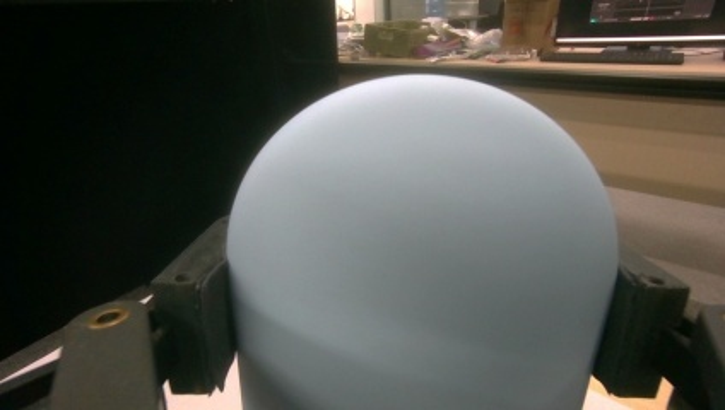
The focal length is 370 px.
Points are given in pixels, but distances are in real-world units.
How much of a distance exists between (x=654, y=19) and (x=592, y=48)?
0.695 feet

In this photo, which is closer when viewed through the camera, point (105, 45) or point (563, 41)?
point (105, 45)

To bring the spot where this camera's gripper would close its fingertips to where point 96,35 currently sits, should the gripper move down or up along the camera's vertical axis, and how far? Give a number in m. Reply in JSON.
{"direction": "up", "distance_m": 0.432}

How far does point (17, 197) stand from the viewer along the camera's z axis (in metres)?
0.732

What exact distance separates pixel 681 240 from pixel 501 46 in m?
1.192

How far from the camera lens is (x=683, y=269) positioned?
1498mm

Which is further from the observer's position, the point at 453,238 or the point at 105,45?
the point at 105,45

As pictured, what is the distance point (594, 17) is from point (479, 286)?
6.159 feet

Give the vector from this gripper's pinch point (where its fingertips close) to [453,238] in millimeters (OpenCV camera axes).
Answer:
(7, -1, -49)

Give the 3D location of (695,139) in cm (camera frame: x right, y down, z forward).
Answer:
(109.6, -21.6, 121.5)

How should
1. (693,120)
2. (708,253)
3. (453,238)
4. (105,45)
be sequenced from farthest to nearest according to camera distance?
(708,253), (693,120), (105,45), (453,238)

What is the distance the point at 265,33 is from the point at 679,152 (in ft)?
4.840

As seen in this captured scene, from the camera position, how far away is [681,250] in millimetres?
1607

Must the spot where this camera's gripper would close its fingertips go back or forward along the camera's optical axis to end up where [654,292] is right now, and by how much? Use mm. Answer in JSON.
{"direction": "back", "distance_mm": 45}

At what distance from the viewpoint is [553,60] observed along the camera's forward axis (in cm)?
140.8

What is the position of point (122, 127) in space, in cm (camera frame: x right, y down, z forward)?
(-64.3, -20.8, 99.0)

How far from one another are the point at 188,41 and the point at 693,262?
209.1 centimetres

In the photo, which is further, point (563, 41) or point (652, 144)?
point (563, 41)

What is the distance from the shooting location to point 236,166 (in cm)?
137.2

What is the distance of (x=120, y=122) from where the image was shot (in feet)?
3.236

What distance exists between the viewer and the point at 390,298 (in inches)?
2.52

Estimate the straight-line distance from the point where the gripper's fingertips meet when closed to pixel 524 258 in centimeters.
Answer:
5.2

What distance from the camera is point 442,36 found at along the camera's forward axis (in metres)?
1.794

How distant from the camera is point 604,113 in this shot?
134.3 cm

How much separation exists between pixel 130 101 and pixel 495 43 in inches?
58.27

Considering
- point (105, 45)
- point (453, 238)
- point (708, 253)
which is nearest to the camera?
point (453, 238)

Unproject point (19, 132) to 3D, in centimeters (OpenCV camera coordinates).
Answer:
(-70.9, -15.0, 76.5)
